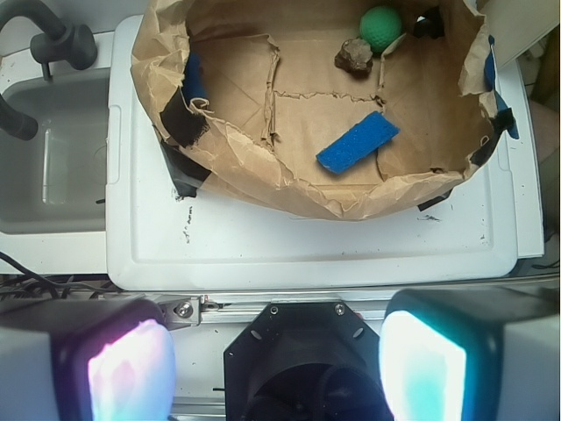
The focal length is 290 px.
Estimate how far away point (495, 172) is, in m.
0.280
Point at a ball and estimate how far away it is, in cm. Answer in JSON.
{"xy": [380, 27], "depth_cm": 26.3}
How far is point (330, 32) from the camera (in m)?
0.293
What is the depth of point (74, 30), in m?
0.286
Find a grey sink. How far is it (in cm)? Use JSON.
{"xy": [53, 167], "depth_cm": 35.9}
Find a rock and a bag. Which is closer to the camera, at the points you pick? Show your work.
Rock: at (355, 55), depth ≈ 26.7 cm
Bag: at (289, 189), depth ≈ 16.4 cm
Depths: 16.4 < 26.7
Closer: bag
